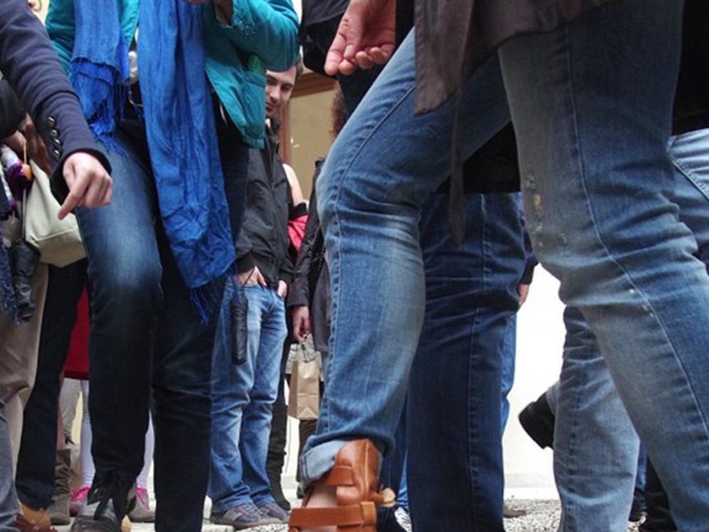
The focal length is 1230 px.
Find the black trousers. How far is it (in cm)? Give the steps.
Pixel: (47, 388)
Edge pixels: (31, 507), (69, 265)
Apparent size = sqrt((69 - 31)^2 + (507 - 265)^2) = 245 px
Actual size: about 53.0 cm
Distance from the camera = focal length * actual size / apparent size = 1230 * 53.0 / 245 = 266.1 cm
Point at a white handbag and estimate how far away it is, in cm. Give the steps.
Pixel: (48, 226)
Edge pixels: (32, 166), (66, 265)
Apparent size = sqrt((66 - 32)^2 + (265 - 166)^2) = 105 px
Actual size: about 19.4 cm
Distance from the camera = focal length * actual size / apparent size = 1230 * 19.4 / 105 = 227.3 cm
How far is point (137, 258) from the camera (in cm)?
190.9
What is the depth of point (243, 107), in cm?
207.0
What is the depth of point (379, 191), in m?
1.372
